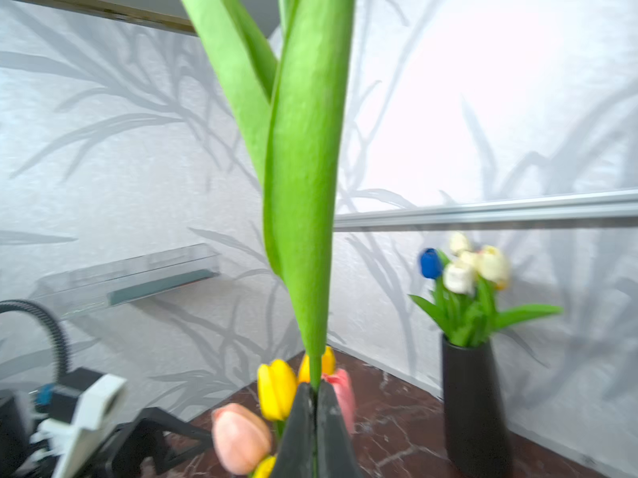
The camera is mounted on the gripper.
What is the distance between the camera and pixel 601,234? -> It's roughly 39.5 cm from the lens.
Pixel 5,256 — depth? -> Around 52.7 cm.
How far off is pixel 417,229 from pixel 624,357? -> roughly 35.6 cm
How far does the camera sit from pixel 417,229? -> Around 61.3 cm.
